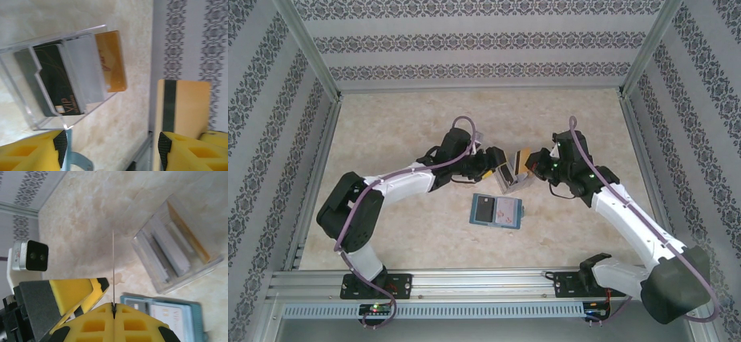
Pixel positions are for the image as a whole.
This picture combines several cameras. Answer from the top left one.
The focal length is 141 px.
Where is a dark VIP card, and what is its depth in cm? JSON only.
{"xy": [57, 82], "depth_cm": 15.0}
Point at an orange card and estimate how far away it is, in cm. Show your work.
Location: (112, 60)
Edges: (106, 32), (116, 91)
Span in pixels = √((116 - 106)² + (91 - 32)²) = 60 px
Actual span ≈ 8.4 cm
Depth = focal length × actual span / span in pixels = 141 × 8.4 / 60 = 19.7 cm
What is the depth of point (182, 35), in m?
0.55
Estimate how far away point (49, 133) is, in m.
0.08
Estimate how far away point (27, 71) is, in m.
0.17
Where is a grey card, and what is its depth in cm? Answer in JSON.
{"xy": [83, 68], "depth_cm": 17.0}
